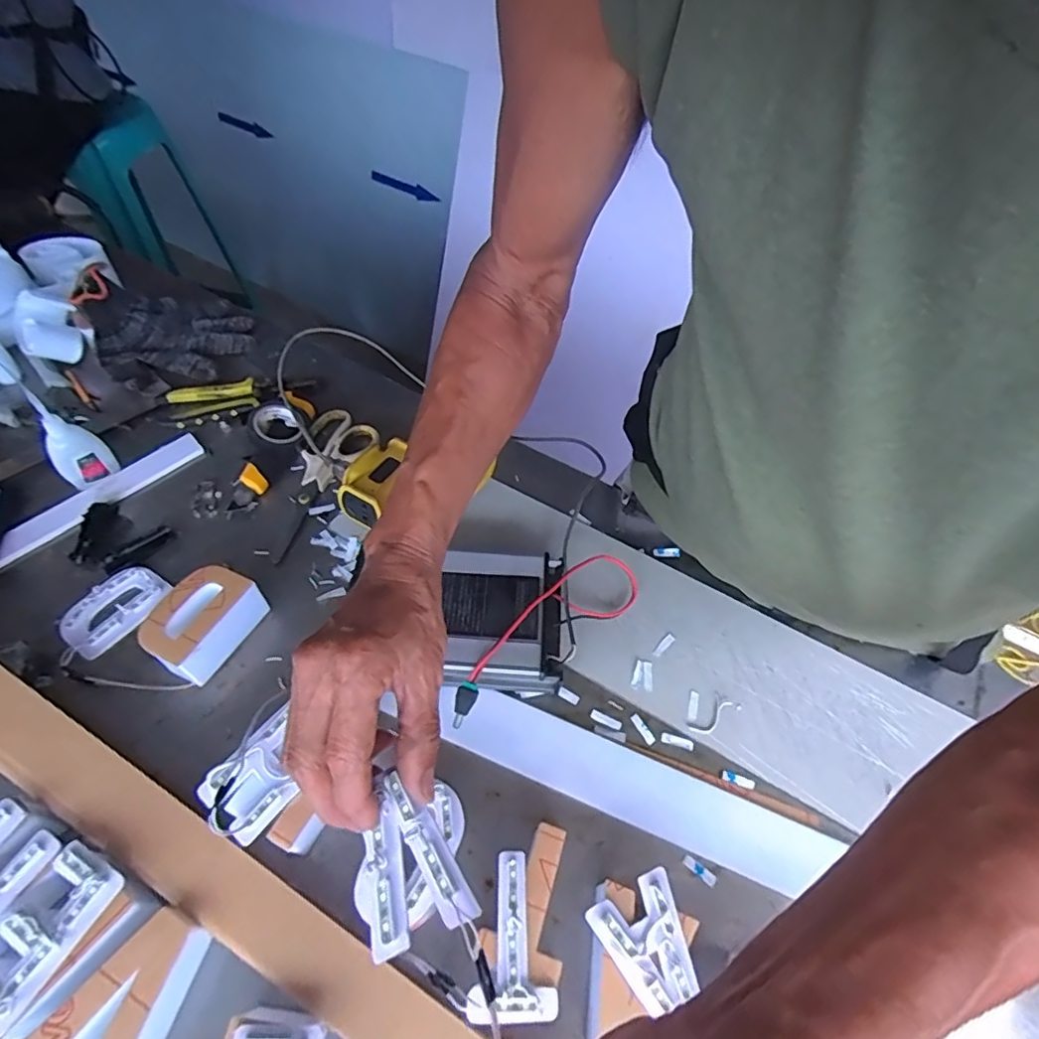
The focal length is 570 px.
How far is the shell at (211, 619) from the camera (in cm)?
47.2
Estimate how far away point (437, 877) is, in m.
0.279
